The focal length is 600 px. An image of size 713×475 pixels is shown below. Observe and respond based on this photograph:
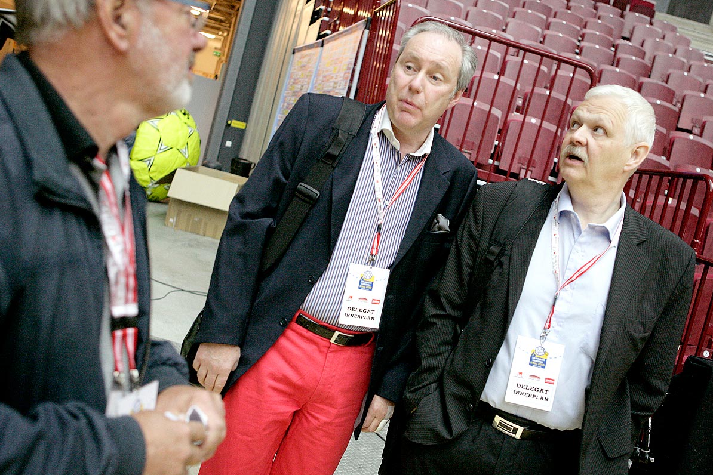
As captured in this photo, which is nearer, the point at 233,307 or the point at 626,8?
the point at 233,307

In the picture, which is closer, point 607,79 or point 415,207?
point 415,207

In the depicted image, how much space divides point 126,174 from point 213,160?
958 cm

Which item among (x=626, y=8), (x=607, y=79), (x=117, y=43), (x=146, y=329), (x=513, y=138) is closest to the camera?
(x=117, y=43)

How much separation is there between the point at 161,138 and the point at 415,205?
574 cm

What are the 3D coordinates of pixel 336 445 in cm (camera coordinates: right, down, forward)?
(-6, 58, 168)

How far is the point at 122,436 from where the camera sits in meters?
0.71

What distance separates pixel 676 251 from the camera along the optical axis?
1564mm

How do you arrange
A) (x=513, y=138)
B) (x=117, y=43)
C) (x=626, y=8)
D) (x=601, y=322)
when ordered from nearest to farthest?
1. (x=117, y=43)
2. (x=601, y=322)
3. (x=513, y=138)
4. (x=626, y=8)

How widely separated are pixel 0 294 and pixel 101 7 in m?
0.35

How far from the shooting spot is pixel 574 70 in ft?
13.4

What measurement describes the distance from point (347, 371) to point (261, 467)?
1.16 ft

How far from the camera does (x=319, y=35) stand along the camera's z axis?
6.29m

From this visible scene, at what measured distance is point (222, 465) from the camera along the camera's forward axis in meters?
1.62

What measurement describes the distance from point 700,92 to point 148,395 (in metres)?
8.77

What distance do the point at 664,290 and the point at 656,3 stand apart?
16.6m

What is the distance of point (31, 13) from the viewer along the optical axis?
0.74m

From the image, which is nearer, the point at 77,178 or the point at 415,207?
the point at 77,178

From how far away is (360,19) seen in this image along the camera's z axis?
187 inches

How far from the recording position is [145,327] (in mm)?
949

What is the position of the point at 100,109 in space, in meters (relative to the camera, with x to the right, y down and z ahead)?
(-0.32, -0.16, 0.78)

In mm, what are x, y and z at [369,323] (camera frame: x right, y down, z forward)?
(34, 228, 1598)

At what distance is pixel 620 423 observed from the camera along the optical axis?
1516 millimetres
